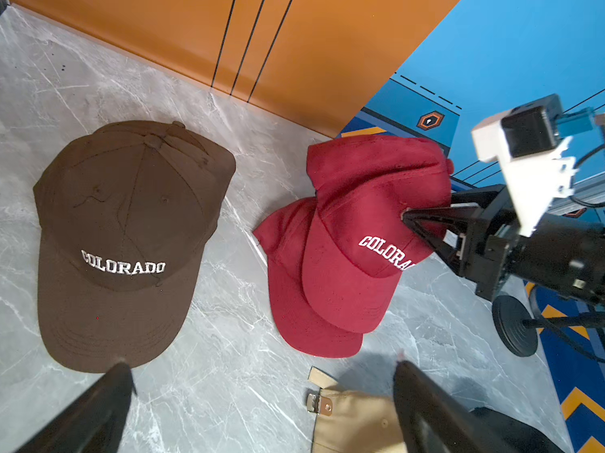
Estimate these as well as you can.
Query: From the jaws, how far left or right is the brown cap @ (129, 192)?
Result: 4.7 inches left
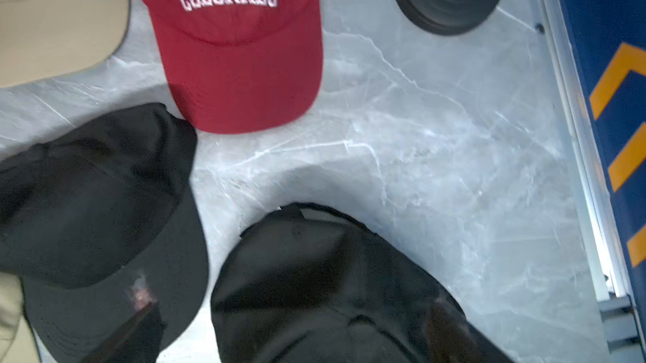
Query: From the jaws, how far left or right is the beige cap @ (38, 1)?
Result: 10.1 inches left
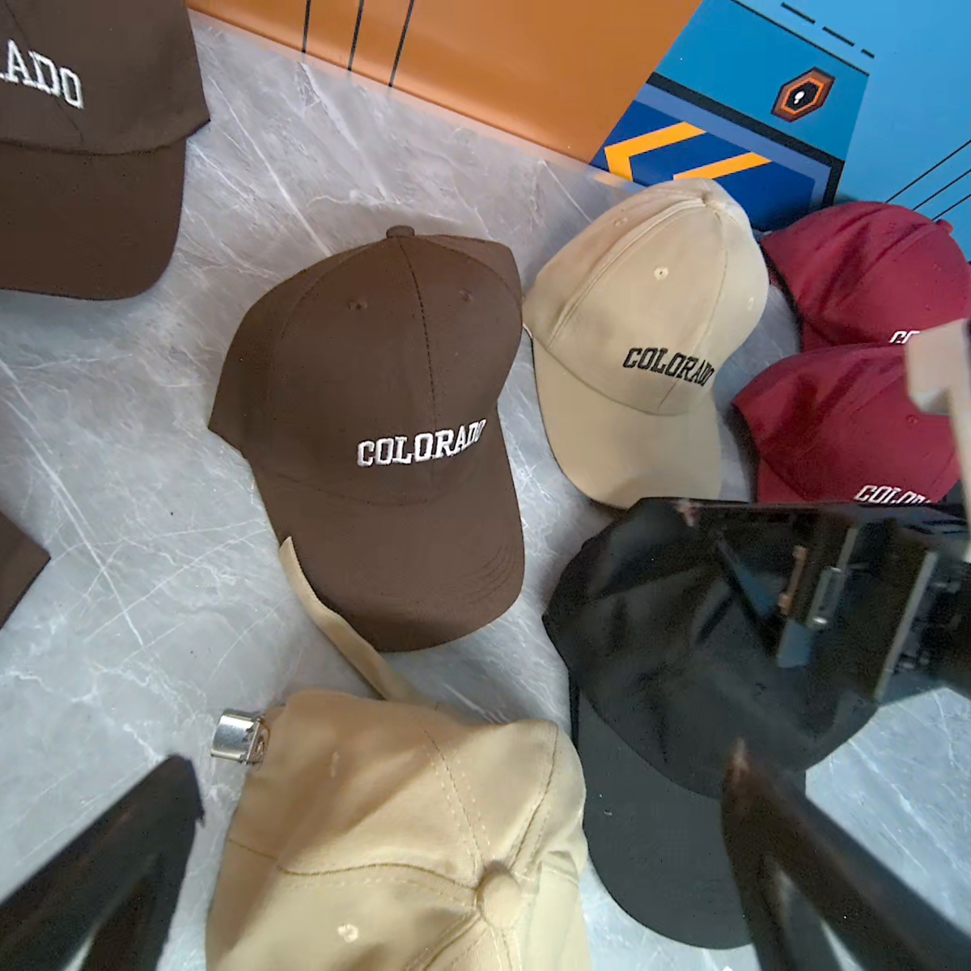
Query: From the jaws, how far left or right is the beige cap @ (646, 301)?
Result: 5.0 inches right
